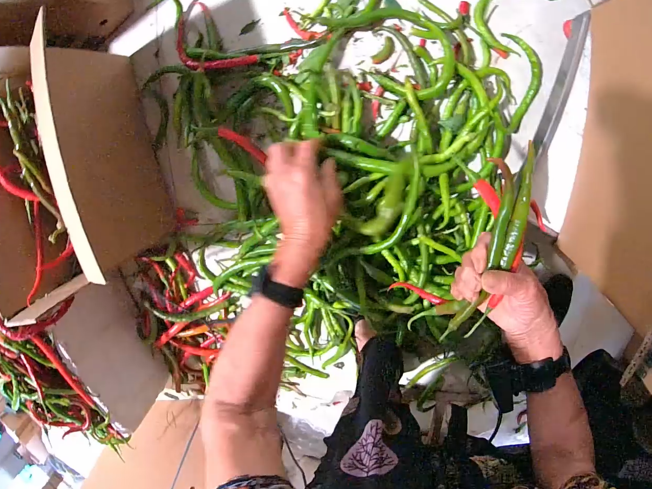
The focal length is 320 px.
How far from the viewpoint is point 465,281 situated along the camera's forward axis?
11.52 inches

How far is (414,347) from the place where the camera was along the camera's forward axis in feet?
1.90

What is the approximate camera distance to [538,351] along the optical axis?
11.27 inches

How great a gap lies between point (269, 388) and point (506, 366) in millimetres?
269

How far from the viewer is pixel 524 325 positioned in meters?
0.29

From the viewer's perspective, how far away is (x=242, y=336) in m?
0.32

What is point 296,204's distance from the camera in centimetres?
35.0

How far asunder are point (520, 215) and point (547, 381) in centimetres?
19.9

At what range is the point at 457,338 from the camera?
1.874 feet

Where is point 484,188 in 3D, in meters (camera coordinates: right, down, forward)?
(0.151, -0.052, 0.275)

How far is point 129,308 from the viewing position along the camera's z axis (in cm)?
61.0

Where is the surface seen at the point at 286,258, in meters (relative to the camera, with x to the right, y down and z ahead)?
(-0.042, 0.015, 0.344)

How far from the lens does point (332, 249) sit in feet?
1.44

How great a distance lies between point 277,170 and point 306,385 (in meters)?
0.51

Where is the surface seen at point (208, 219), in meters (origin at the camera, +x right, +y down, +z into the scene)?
(-0.208, -0.043, 0.542)

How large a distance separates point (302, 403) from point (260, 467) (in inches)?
20.48
